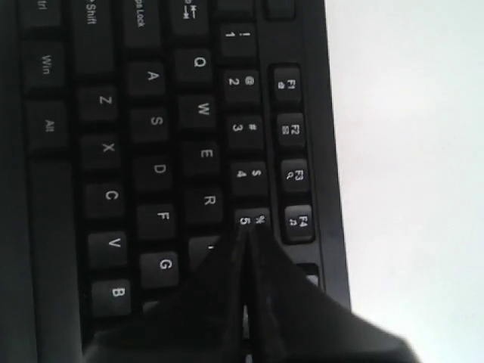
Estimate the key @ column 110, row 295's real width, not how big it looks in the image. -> 1.4cm
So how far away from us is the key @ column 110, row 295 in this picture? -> 14.1cm
